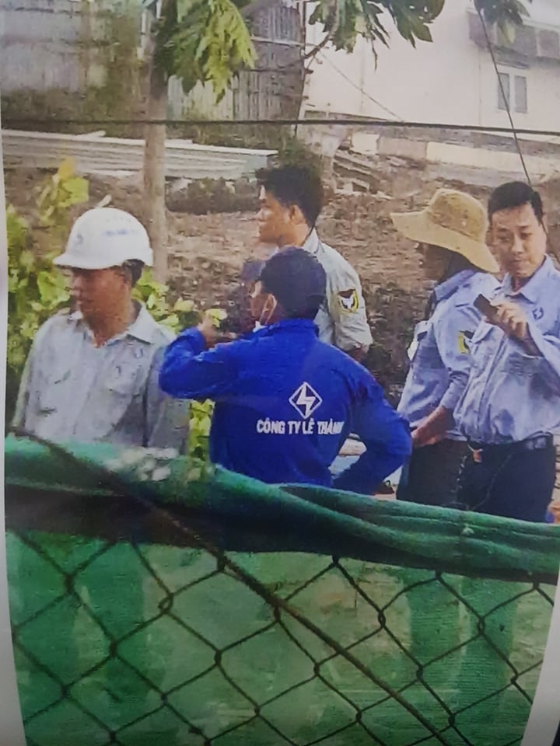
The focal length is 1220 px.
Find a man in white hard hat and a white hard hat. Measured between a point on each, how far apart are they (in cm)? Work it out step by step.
Man in white hard hat: at (106, 406), depth ≈ 330.6 cm
White hard hat: at (106, 241), depth ≈ 327.6 cm
Offset in the image plane ≈ 44.4 cm
Depth offset = 330.6 - 327.6 = 3.0 cm
Straight-line distance = √(offset in the image plane² + depth offset²) = √(44.4² + 3.0²) = 44.5 cm
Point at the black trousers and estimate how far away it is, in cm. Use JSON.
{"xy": [433, 474], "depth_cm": 340.7}
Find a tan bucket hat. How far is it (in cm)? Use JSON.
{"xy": [451, 227], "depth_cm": 333.6}
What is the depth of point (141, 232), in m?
3.271
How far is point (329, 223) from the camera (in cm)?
331.6
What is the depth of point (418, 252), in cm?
333.9
